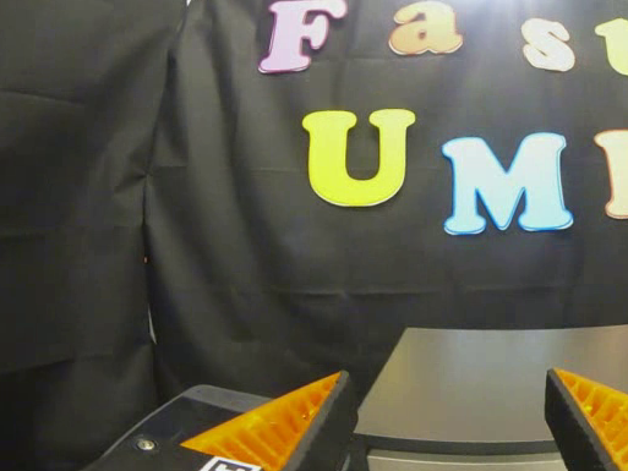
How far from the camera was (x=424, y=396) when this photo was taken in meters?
0.35

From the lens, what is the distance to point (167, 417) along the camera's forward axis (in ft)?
2.07

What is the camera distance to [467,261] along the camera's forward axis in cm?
105.3

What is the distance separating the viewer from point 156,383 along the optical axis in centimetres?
113.4

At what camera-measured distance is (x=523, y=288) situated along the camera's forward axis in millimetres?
994

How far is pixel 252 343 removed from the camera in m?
1.16

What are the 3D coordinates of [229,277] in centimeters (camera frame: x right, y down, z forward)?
(-25.6, 13.8, 116.8)

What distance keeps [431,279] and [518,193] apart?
14.73 inches

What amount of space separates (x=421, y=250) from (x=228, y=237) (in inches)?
22.21

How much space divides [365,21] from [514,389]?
1311 millimetres

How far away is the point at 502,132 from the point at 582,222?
38.4cm

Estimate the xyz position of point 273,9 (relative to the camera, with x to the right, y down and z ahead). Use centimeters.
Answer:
(-22.2, -90.4, 123.9)

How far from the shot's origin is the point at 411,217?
3.645 feet

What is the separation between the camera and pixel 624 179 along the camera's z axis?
883mm

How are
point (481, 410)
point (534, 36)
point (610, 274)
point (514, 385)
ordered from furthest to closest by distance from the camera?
point (534, 36) → point (610, 274) → point (514, 385) → point (481, 410)

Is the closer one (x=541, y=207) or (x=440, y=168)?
(x=541, y=207)

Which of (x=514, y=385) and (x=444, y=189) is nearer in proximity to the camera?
(x=514, y=385)

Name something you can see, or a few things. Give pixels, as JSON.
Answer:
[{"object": "black cloth wall", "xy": [31, 219]}]
